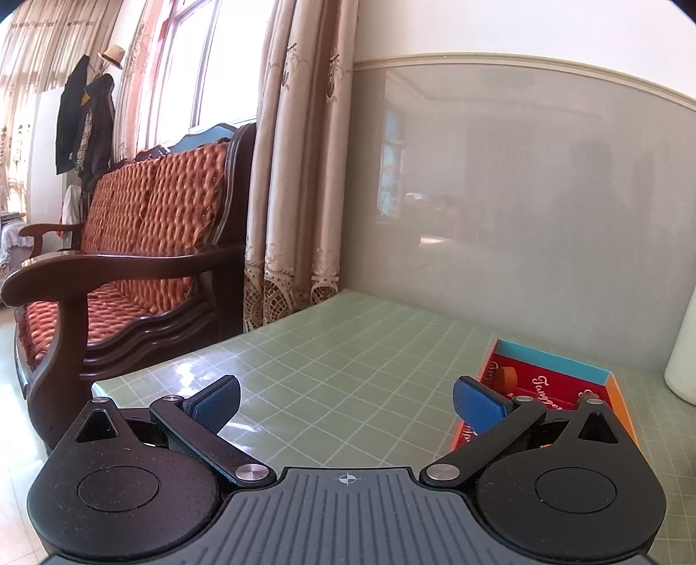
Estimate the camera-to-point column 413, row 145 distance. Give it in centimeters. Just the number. 61.5
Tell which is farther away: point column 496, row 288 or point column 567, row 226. point column 496, row 288
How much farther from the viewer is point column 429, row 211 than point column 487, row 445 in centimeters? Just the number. 55.9
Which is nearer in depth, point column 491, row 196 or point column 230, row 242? point column 491, row 196
